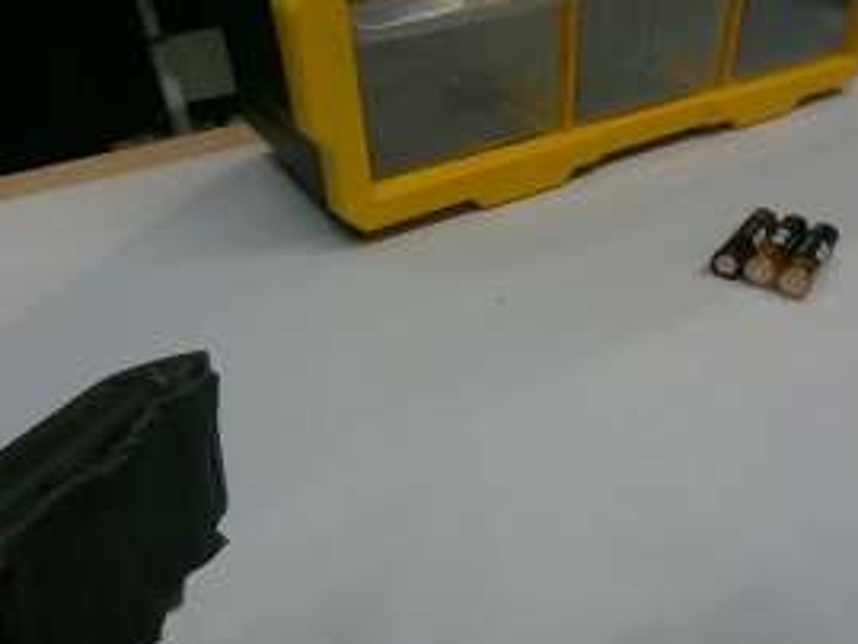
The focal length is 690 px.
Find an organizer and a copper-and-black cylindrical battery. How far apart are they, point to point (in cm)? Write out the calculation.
Organizer: at (444, 87), depth ≈ 32.0 cm
Copper-and-black cylindrical battery: at (754, 234), depth ≈ 30.7 cm
Difference in the image plane ≈ 15.5 cm
Depth difference = 32.0 - 30.7 = 1.3 cm
Distance = sqrt(difference in the image plane^2 + depth difference^2) = sqrt(15.5^2 + 1.3^2) = 15.6 cm
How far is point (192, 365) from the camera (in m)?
0.09
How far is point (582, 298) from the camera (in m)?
0.29
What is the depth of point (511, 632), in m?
0.18
